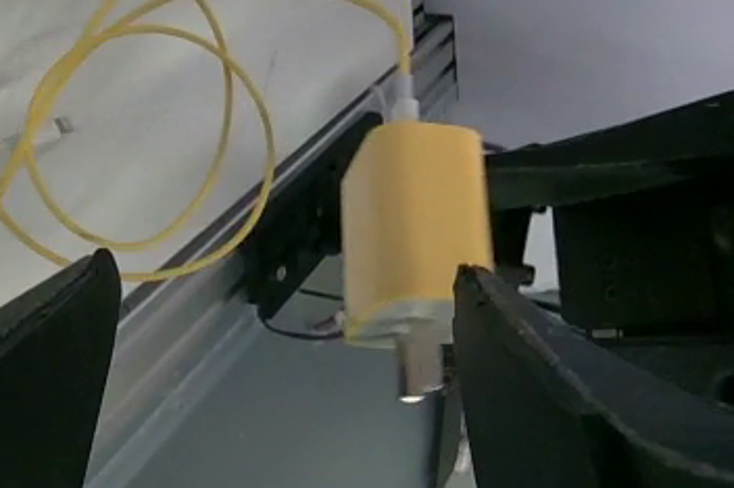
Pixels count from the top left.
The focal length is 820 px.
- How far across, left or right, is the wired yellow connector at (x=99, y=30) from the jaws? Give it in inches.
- 3.9 inches to the left.
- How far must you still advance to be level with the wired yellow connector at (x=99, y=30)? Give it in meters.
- Approximately 0.216 meters.
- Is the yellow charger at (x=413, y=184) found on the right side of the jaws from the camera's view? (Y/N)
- Y.
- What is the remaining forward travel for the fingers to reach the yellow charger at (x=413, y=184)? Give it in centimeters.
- Approximately 3.3 centimeters.
